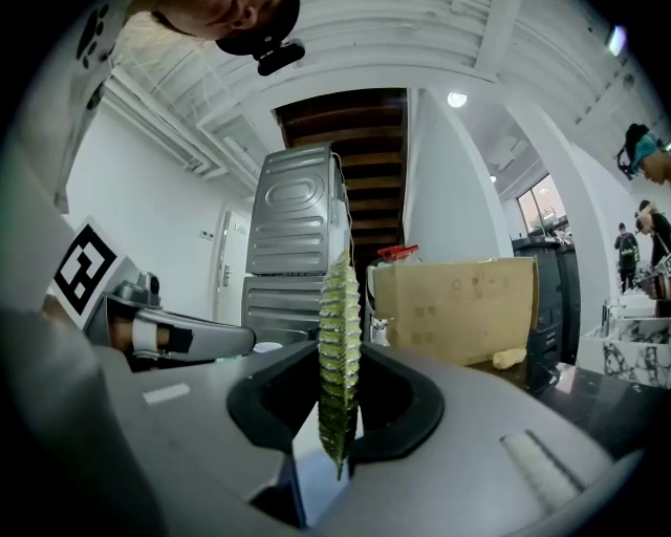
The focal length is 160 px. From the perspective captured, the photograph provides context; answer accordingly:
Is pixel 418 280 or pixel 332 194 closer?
pixel 418 280

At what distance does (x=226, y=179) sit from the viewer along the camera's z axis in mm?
1985

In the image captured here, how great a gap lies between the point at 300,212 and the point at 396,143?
137.6cm

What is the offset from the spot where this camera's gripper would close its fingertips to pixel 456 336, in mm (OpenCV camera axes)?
(326, 143, 245)

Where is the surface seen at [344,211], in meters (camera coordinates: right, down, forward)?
(0.030, -0.314, 0.909)

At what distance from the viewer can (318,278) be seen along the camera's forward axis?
71.0cm

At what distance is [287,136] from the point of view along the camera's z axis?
4.415ft

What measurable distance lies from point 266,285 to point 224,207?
216.0 cm

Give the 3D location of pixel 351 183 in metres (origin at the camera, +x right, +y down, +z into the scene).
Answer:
(0.143, -0.935, 1.700)

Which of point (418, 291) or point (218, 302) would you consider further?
point (218, 302)

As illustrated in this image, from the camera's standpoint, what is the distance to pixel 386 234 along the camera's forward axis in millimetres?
2241

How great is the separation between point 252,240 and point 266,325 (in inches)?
18.00

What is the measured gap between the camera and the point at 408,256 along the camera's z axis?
633mm

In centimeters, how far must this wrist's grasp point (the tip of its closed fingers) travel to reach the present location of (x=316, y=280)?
61.1

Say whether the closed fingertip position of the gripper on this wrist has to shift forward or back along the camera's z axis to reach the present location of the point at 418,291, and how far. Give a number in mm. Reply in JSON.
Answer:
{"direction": "forward", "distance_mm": 274}

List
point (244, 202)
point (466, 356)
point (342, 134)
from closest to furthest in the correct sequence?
point (466, 356), point (342, 134), point (244, 202)

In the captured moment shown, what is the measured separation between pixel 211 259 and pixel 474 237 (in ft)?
9.13

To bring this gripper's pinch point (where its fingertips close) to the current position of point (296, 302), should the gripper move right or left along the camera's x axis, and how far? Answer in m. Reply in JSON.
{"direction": "left", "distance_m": 0.193}

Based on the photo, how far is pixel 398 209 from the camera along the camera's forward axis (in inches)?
72.52

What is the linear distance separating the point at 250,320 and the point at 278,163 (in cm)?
94.5

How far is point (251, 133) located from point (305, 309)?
1.96 meters

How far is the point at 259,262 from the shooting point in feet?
2.52

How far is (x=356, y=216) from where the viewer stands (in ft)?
6.77

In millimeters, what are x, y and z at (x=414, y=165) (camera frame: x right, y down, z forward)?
(819, -1079, 1463)

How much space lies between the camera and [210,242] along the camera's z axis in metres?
1.84

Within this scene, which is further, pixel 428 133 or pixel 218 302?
pixel 218 302

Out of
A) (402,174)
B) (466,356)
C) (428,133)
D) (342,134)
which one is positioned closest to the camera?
(466,356)
